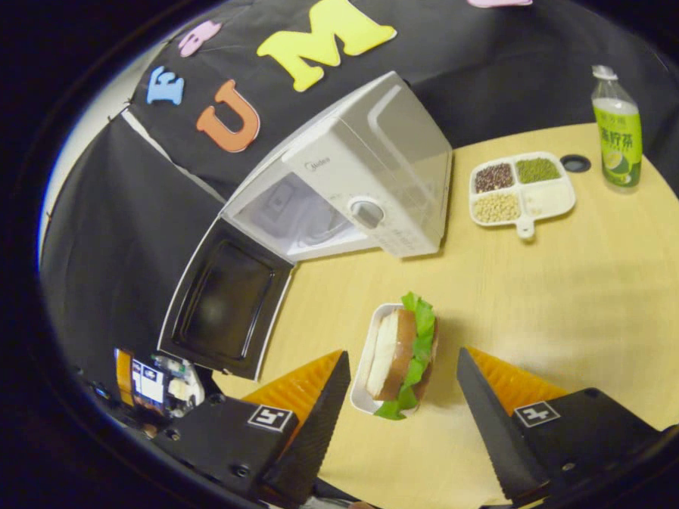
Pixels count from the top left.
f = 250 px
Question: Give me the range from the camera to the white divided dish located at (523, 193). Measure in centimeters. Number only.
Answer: 25.9

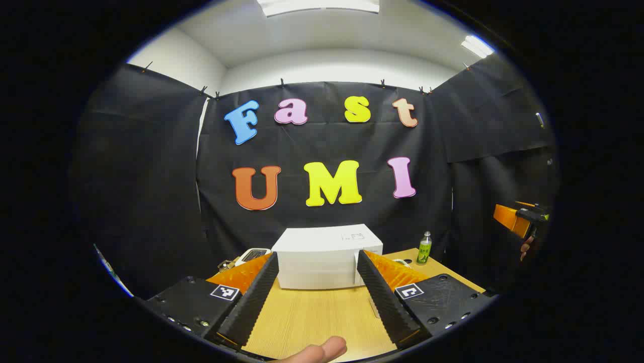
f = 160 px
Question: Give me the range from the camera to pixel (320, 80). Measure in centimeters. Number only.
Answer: 97.5

